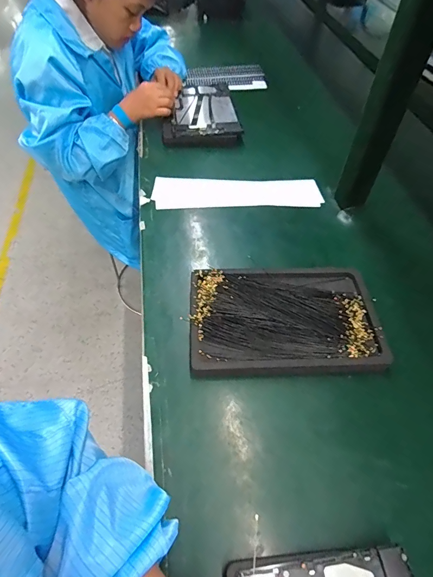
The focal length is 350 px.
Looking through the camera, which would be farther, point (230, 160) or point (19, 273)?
point (19, 273)

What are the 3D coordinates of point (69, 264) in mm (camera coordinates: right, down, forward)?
(-631, -102, 1505)

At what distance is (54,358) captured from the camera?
4.089 ft

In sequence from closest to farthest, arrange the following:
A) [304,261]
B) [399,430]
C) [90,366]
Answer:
[399,430], [304,261], [90,366]

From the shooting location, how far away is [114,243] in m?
1.065

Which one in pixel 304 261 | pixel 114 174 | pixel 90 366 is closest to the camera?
pixel 304 261

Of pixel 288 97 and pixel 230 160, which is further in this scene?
pixel 288 97

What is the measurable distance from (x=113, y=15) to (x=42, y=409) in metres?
0.741

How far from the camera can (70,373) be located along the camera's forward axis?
4.003 feet

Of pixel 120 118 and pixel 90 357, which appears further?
pixel 90 357

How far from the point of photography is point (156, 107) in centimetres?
72.2

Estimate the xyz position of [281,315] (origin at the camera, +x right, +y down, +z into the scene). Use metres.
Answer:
(0.087, 0.036, 0.463)

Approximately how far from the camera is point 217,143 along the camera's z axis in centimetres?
73.8

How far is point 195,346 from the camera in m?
0.439

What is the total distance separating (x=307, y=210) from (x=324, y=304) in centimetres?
22.4

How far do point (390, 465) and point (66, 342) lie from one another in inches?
46.24

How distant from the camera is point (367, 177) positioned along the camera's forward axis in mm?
566

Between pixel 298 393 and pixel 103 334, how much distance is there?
1033 millimetres

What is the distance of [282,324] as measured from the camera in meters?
0.456

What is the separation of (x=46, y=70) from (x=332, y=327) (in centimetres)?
68.6

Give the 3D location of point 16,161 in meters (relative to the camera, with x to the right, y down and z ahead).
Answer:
(-1.016, -0.645, 1.774)

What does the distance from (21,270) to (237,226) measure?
4.081 ft

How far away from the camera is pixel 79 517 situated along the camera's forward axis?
9.35 inches
